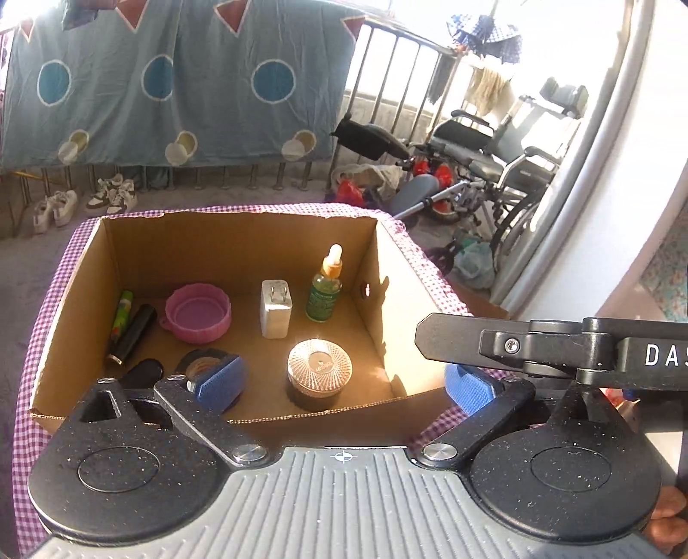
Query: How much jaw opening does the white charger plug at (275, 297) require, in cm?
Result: 2.9 centimeters
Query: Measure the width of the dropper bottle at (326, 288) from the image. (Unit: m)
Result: 0.029 meters
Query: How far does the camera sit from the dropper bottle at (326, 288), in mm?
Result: 325 millimeters
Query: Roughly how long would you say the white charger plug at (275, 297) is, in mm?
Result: 59 millimeters
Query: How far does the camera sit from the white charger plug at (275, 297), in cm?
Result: 30.2 centimeters
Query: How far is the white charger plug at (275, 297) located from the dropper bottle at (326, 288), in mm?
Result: 52 millimeters
